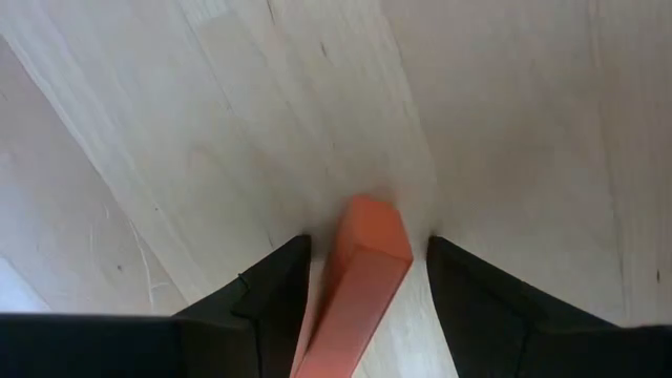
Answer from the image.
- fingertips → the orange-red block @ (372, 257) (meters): 0.027
